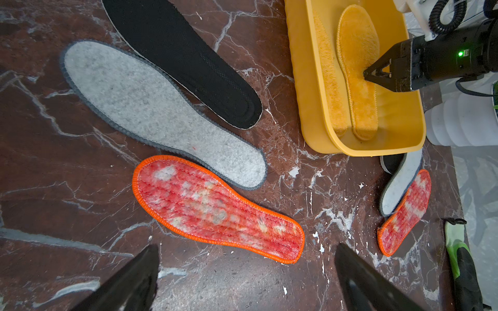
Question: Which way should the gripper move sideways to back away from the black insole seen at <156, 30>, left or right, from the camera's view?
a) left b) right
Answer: b

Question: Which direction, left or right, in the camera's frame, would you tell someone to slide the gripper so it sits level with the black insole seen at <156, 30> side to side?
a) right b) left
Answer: b

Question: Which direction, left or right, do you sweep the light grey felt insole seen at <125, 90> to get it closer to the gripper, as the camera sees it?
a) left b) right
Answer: b

